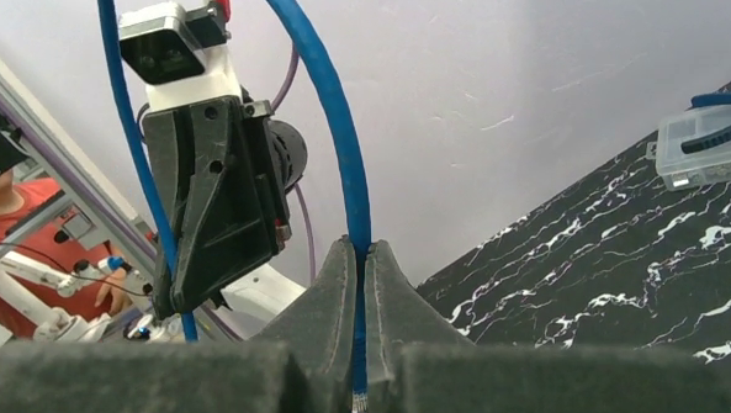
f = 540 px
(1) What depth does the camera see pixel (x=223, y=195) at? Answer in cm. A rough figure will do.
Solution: 30 cm, roughly.
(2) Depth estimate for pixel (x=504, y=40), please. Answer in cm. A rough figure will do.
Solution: Around 80 cm.
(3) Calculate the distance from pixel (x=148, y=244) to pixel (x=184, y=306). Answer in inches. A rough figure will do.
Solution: Around 23 in, point to point.
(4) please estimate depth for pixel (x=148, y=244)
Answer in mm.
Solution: It's about 794 mm away.
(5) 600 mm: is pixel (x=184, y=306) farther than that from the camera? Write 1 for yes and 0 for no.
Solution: 0
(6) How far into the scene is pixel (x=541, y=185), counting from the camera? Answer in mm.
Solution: Roughly 886 mm.
